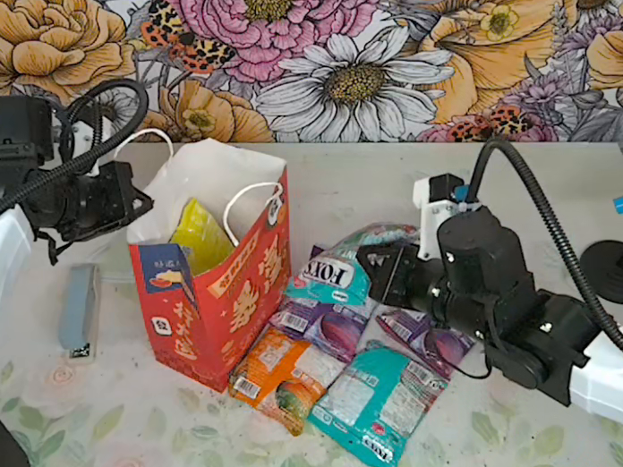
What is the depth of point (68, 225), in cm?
70.2
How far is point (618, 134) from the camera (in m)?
1.275
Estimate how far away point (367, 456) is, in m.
0.872
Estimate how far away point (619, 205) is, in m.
0.940
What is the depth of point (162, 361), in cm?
95.8
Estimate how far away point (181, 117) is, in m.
1.231
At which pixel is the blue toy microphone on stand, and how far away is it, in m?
(615, 272), 1.049 m
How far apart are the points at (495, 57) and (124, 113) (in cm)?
65.3
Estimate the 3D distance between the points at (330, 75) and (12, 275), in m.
0.723
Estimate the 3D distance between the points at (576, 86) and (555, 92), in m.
0.037
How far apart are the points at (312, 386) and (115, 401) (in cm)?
27.1
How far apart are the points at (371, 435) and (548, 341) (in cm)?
38.0
